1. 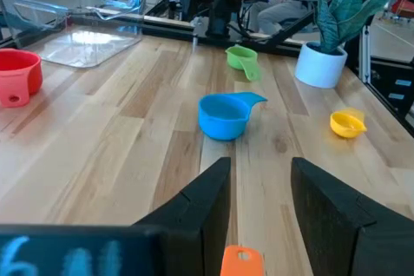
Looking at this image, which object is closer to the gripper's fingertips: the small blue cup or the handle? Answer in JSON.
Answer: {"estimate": "small blue cup"}
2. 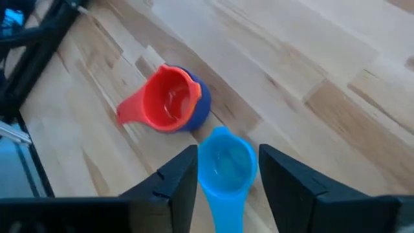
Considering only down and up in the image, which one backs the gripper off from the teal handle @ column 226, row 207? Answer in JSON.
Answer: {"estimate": "up"}
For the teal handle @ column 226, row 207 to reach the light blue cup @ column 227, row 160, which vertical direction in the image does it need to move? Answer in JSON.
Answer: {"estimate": "up"}
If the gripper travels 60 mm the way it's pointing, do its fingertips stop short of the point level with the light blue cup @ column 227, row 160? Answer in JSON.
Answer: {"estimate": true}
